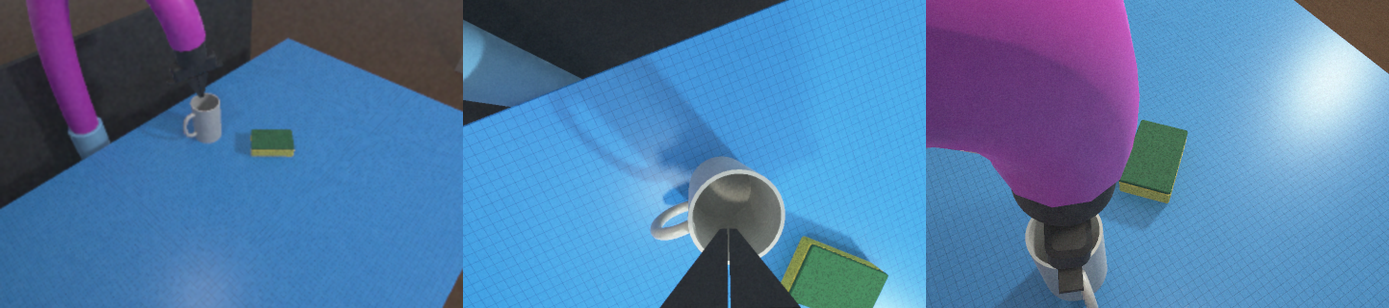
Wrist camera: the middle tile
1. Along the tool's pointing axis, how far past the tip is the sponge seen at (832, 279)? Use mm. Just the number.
109
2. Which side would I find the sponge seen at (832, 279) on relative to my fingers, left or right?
right
